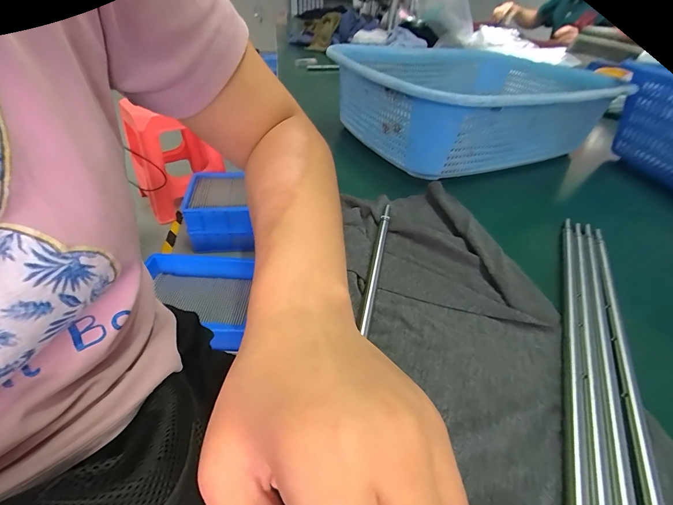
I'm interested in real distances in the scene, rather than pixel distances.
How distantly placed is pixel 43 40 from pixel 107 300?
15.2 centimetres

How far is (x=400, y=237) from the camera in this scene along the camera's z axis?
25.6 cm

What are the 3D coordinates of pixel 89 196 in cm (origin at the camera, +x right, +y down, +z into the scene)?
(-13.1, -3.0, 17.2)

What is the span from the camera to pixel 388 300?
0.670ft

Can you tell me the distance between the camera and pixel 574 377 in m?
0.17

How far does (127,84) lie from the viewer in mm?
195

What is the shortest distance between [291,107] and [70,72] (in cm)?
13.7

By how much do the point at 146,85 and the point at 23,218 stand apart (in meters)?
0.10

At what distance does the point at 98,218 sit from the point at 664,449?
0.982 ft

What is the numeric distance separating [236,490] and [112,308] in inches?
6.92

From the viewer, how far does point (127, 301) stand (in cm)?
22.7

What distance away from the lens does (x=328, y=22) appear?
2.525 feet

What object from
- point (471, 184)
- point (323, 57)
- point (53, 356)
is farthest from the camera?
point (323, 57)

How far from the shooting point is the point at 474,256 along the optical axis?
234 millimetres

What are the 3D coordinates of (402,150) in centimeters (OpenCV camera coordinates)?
(6.7, -10.4, 32.9)

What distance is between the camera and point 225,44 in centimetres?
20.0

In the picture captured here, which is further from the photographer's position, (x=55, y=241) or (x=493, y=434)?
(x=55, y=241)

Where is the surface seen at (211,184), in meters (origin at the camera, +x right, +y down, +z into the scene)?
(-0.469, -0.255, 1.217)

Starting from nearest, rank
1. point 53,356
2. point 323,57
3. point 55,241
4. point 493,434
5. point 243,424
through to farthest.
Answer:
point 243,424, point 493,434, point 55,241, point 53,356, point 323,57

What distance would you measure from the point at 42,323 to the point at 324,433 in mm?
179

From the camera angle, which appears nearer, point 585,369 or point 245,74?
point 585,369

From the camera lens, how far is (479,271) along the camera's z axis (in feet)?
0.75

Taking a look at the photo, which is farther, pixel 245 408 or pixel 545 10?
pixel 545 10
